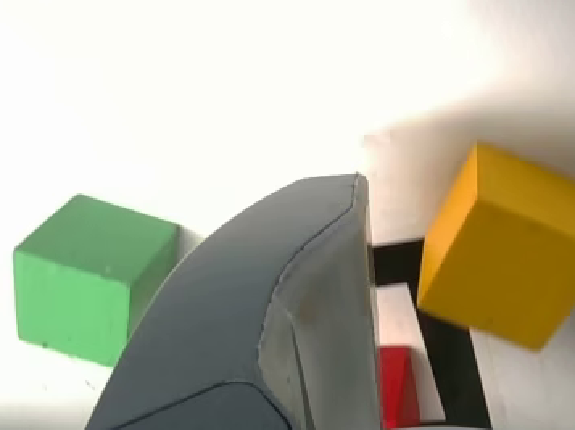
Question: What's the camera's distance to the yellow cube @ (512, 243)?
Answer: 0.164 m

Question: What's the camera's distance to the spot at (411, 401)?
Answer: 0.240 m

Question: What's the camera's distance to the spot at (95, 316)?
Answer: 0.214 m

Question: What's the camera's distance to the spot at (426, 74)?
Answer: 0.188 m

